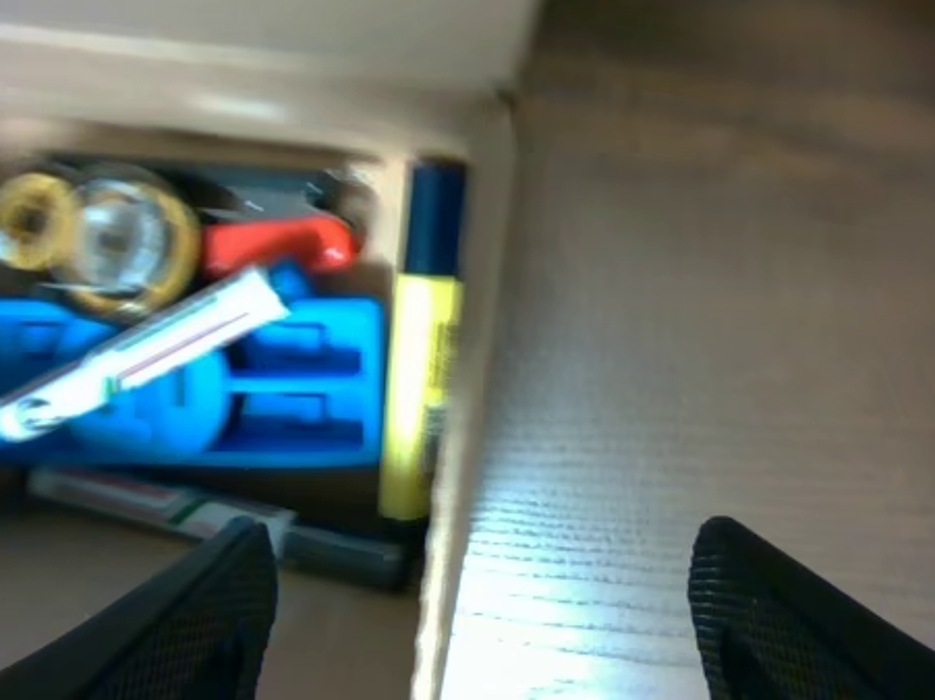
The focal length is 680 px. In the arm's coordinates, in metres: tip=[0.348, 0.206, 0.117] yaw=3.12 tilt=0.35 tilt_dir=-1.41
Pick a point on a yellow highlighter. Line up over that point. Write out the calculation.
Yellow highlighter: at (426, 307)
Spot straight below the gripper: (504, 397)
Offset right in the image: about -0.023 m
Offset up in the image: about 0.032 m
Image right, in the arm's axes = (cos(yaw), sin(yaw)) = (cos(3.12), sin(3.12)) = (-1.000, 0.022)
Image up, in the arm's axes = (-sin(yaw), cos(yaw)) = (-0.022, -1.000)
Move = offset right * image right + offset up * image up = -0.023 * (-1.000, 0.022) + 0.032 * (-0.022, -1.000) = (0.022, -0.033) m
New position = tip + move = (0.348, 0.206) + (0.022, -0.033) = (0.370, 0.173) m
Distance to move = sqrt(0.022^2 + (-0.033)^2) = 0.040 m
Lined up before moving (within 0.02 m)? 0.040 >= 0.02, so no
